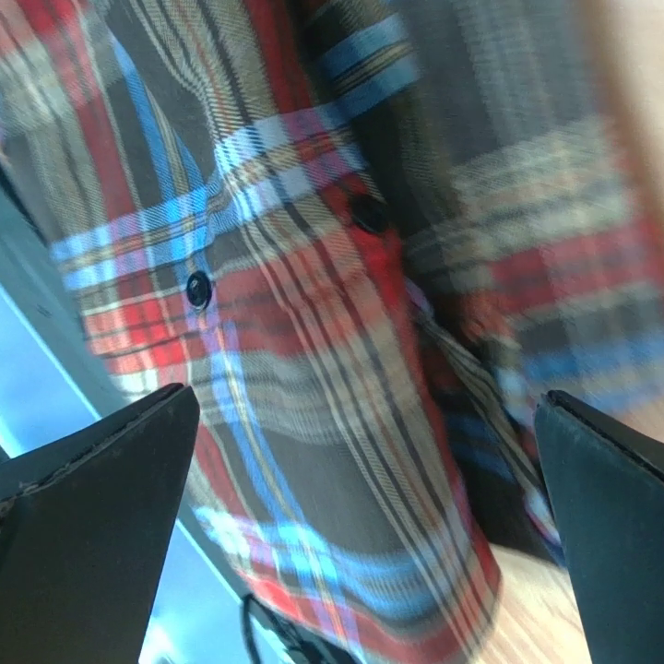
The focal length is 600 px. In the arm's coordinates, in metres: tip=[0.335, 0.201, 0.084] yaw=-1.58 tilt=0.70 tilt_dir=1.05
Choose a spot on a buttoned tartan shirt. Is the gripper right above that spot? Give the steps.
Buttoned tartan shirt: pixel (308, 317)
Going straight down, the gripper lands at: (466, 309)
Gap right in the picture ≈ -0.027 m
Gap up in the picture ≈ 0.008 m
Picture right, in the arm's axes = (cos(yaw), sin(yaw)) = (cos(-1.58), sin(-1.58)) = (-0.009, -1.000)
Picture up, in the arm's axes = (-sin(yaw), cos(yaw)) = (1.000, -0.009)
Move = gap right × picture right + gap up × picture up = -0.027 × (-0.009, -1.000) + 0.008 × (1.000, -0.009) = (0.008, 0.027) m
Goal = tip + move = (0.335, 0.201) + (0.008, 0.027) = (0.343, 0.228) m
Distance to move = √(0.008² + 0.027²) = 0.028 m
Lined up (within 0.02 m)? 0.028 ≥ 0.02, so no
